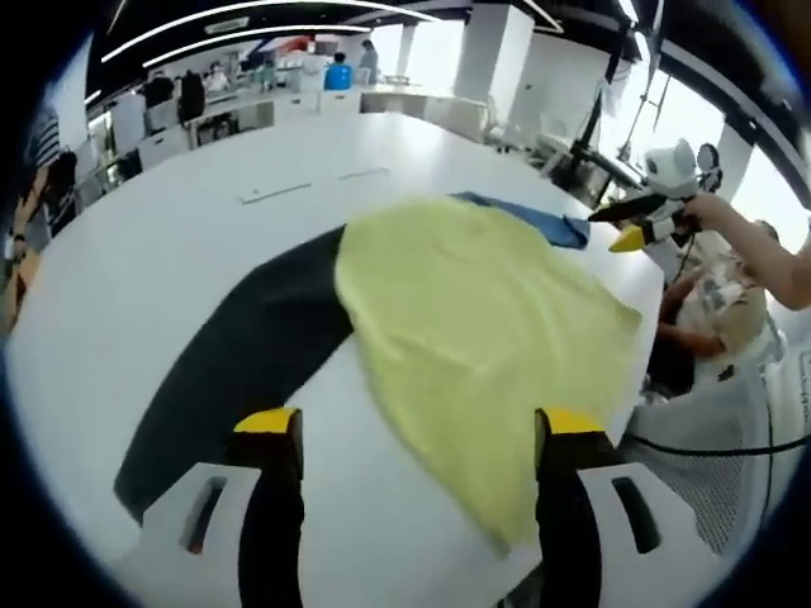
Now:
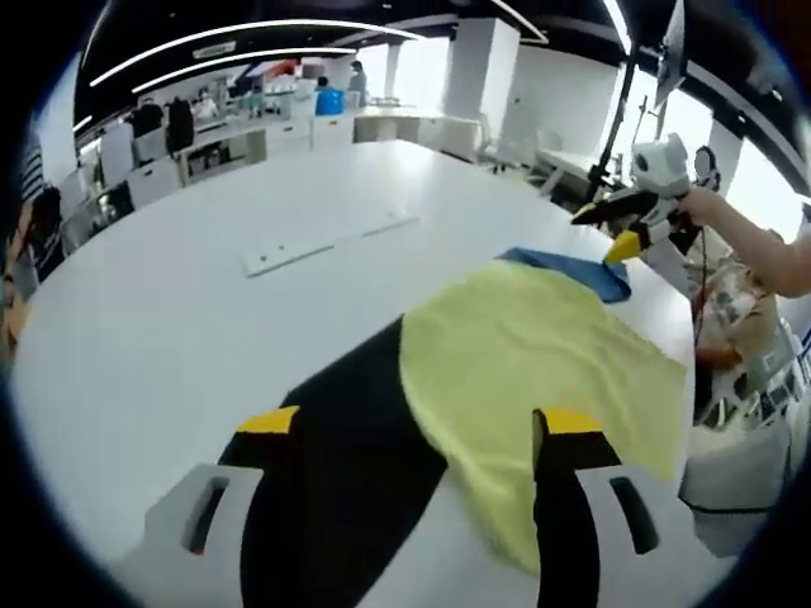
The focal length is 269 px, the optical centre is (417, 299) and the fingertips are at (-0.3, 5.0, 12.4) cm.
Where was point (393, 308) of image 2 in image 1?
[345, 224]
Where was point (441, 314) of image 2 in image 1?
[380, 226]
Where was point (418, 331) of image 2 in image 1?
[357, 235]
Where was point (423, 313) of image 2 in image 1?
[365, 224]
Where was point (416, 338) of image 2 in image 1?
[353, 240]
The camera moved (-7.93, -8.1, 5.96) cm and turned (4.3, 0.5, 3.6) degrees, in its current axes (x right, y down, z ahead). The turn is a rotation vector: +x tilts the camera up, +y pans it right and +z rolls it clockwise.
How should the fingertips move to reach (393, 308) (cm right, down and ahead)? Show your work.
Same point in image 1: (345, 224)
Lens distortion: too large to triangulate
Depth ≈ 29.3 cm
Right of the camera = (x − centre x) × depth ÷ focal length = (393 − 417) × 29.3 ÷ 269 = -2.6 cm
Down from the camera = (y − centre y) × depth ÷ focal length = (308 − 299) × 29.3 ÷ 269 = 1.0 cm
From the fingertips = (right, down, depth) − fingertips = (-2.6, 1.0, 29.3) − (-0.3, 5.0, 12.4) = (-2.3, -4.0, 16.9) cm
Between the fingers? no
